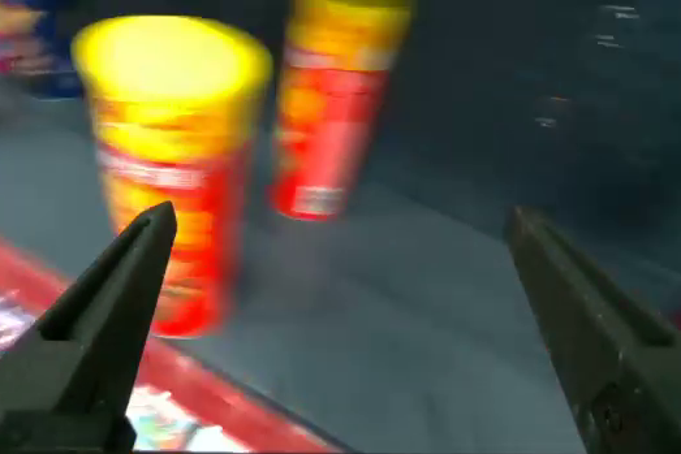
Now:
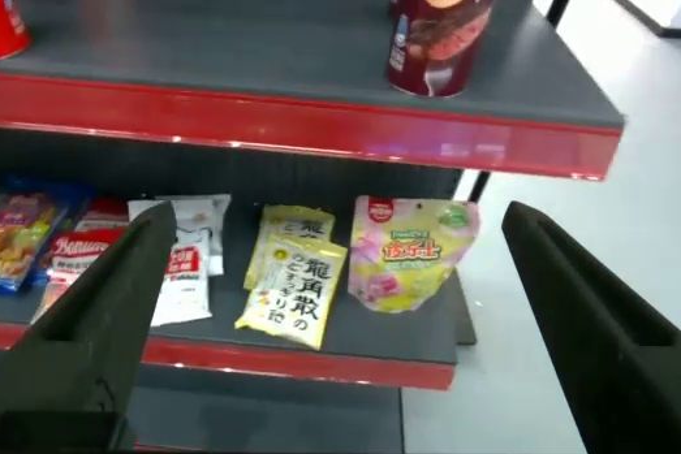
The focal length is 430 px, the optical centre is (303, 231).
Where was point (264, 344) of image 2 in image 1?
out of view
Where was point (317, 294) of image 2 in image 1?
out of view
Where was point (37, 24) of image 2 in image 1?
[237, 262]
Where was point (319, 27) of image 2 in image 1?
[521, 373]
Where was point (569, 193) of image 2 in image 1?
hidden
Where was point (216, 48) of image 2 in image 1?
[408, 384]
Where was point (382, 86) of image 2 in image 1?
out of view
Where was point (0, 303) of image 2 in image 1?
hidden
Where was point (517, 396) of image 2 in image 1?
out of view
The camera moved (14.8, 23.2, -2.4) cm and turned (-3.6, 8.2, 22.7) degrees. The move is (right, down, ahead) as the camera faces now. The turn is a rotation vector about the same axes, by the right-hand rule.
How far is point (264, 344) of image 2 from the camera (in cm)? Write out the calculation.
In image 1: out of view, so can't triangulate
Depth ≈ 64.9 cm
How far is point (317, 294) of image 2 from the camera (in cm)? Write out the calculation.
In image 1: out of view, so can't triangulate
Depth ≈ 69.4 cm
